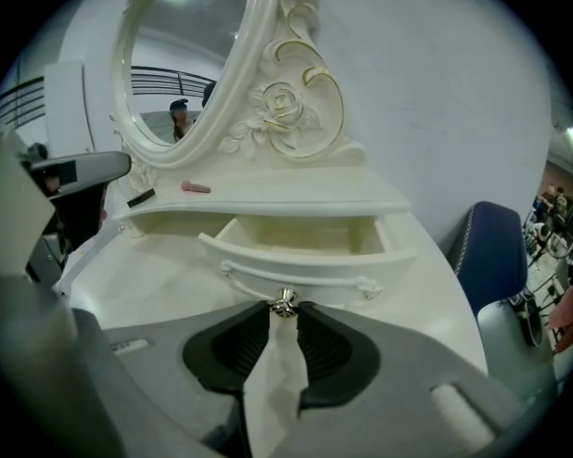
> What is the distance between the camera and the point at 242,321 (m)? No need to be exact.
0.07 m
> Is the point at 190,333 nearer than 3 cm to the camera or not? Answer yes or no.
No
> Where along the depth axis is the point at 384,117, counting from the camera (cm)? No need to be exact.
16 cm
